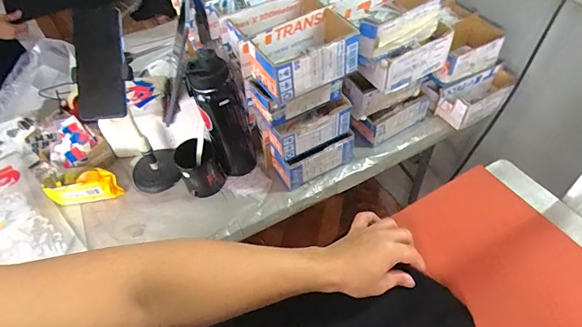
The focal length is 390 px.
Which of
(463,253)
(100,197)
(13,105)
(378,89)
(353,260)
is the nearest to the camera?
(353,260)

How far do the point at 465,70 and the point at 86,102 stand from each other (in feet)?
2.872

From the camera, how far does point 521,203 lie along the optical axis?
61.1 centimetres

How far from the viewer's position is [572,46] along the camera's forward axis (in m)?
0.758

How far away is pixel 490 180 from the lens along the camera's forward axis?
623mm

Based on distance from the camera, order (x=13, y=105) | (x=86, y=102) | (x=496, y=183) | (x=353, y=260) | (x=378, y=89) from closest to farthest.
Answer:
(x=353, y=260) < (x=496, y=183) < (x=378, y=89) < (x=86, y=102) < (x=13, y=105)

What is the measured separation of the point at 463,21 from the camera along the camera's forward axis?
33.69 inches

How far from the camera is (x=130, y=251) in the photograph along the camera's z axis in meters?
0.342

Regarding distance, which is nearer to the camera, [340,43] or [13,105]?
[340,43]

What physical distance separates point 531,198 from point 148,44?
1.142 meters

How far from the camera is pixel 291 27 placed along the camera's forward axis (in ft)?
2.048

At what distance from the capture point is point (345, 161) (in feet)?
2.731

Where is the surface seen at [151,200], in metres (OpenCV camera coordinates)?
(-0.294, 0.078, 0.811)

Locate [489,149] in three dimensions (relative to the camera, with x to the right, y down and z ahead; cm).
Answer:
(51.2, -3.7, 101.5)

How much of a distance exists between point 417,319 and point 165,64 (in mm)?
923

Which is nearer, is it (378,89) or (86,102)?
(378,89)

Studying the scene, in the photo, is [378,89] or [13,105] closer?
[378,89]

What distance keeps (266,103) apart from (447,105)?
1.429 ft

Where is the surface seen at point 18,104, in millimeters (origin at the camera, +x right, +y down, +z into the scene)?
(-805, -176, 1118)

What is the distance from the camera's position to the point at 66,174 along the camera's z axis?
2.695 ft

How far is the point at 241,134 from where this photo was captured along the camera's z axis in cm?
78.5

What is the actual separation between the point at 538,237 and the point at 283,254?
1.274 ft

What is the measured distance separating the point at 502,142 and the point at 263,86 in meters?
0.692
